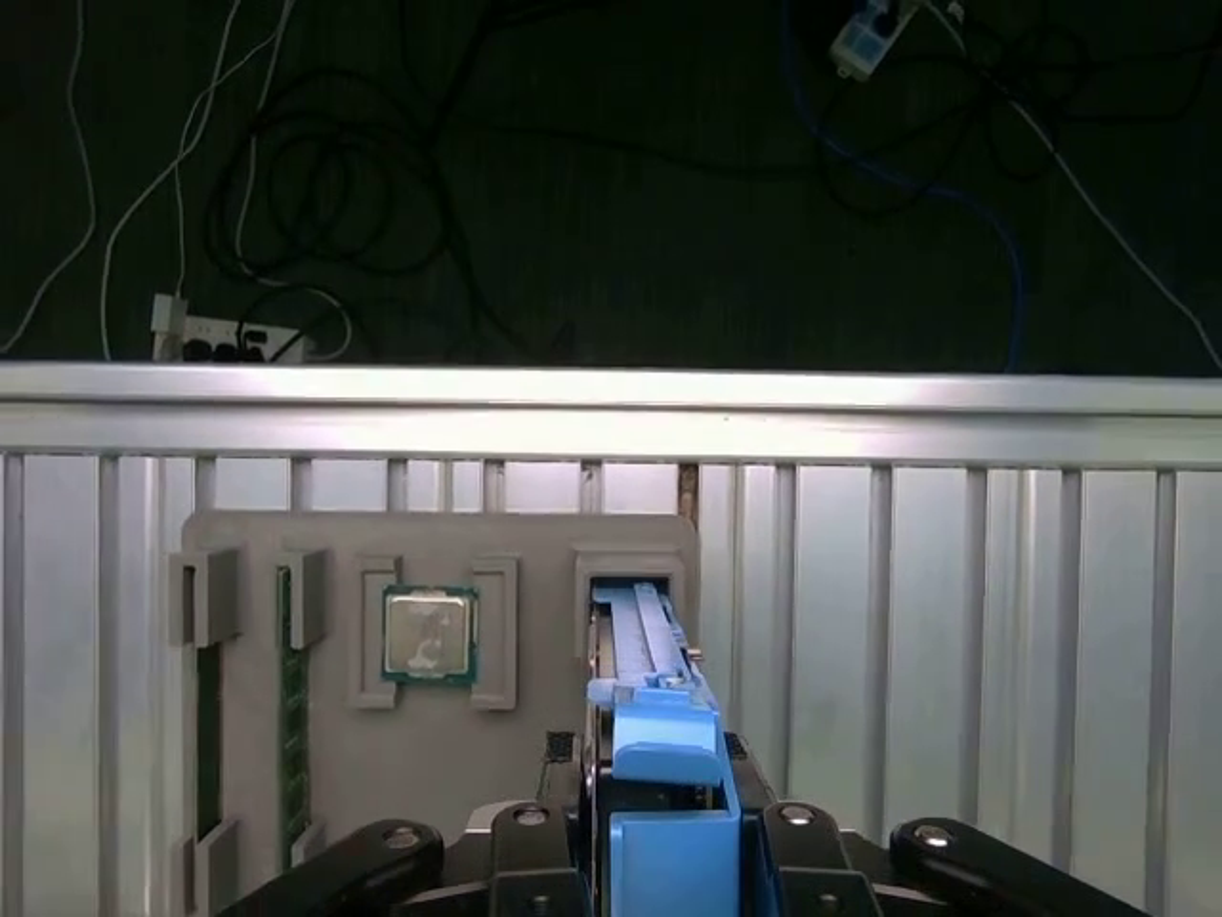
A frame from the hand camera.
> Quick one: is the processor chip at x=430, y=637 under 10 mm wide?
no
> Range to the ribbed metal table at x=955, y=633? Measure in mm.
That's 313 mm.
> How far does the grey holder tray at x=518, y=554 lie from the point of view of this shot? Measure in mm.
Maybe 302 mm.
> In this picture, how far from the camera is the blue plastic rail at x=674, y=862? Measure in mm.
I'd say 113 mm.
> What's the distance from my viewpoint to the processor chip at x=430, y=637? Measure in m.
Close to 0.291 m.
